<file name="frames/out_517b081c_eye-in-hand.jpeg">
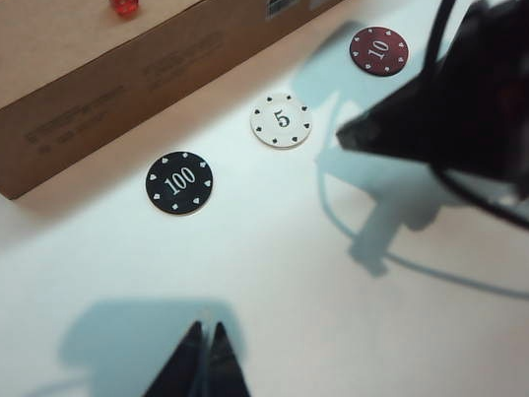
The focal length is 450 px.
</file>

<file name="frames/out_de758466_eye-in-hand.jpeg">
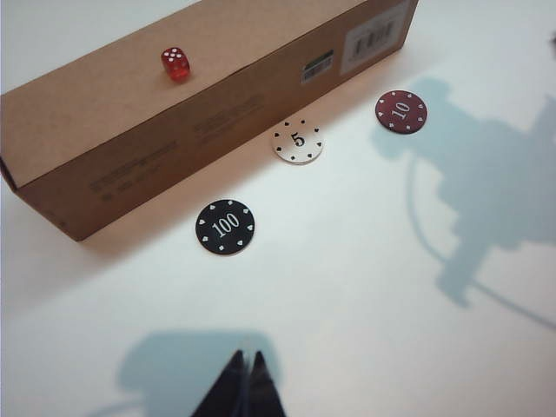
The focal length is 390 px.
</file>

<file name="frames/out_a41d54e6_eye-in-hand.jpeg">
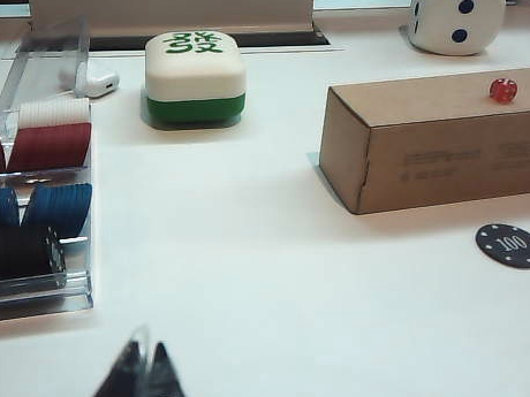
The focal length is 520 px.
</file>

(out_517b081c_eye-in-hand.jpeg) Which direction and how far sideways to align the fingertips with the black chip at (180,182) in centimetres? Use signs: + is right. -3.2
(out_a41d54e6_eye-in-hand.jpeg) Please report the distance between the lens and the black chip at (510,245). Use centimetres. 32.4
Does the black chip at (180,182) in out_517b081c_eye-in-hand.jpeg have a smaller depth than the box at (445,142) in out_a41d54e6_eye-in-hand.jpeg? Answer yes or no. Yes
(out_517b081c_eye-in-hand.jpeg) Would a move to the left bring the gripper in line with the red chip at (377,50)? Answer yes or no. No
